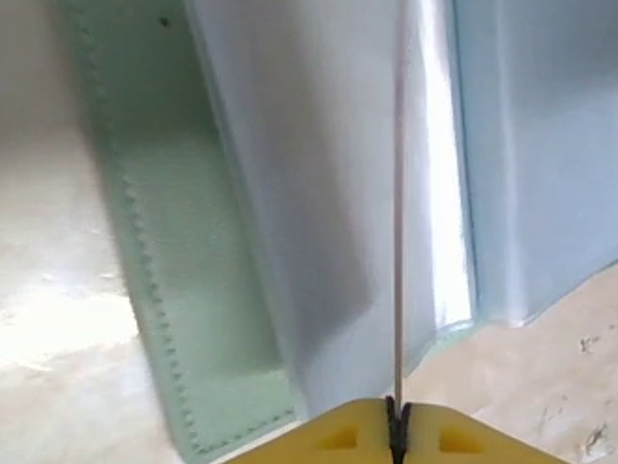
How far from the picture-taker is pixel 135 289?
0.14m

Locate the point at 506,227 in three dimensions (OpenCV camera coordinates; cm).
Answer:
(4.7, -0.1, 17.1)

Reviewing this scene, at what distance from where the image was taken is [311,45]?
0.441ft

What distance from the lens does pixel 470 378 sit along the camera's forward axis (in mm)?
195

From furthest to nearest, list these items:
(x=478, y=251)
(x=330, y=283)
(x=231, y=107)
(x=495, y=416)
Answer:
1. (x=495, y=416)
2. (x=478, y=251)
3. (x=330, y=283)
4. (x=231, y=107)

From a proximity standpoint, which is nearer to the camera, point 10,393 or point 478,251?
point 10,393

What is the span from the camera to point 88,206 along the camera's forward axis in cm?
13.5

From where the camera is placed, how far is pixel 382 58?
0.14m

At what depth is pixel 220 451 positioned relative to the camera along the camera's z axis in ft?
0.55

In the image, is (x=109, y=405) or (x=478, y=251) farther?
(x=478, y=251)

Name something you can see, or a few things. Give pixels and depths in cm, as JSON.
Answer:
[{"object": "thin credit card", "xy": [401, 188], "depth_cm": 15.6}, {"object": "card holder", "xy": [126, 188], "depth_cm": 13.7}]

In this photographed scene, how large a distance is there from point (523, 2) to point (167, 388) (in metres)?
0.11

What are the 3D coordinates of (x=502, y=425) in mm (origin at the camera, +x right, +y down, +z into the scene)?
(55, 55, 208)

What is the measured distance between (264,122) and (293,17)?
0.77 inches

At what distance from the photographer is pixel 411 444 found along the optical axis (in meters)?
0.08

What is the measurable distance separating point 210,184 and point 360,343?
49 millimetres

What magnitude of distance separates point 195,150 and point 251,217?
17 mm

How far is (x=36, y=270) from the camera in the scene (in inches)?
5.32
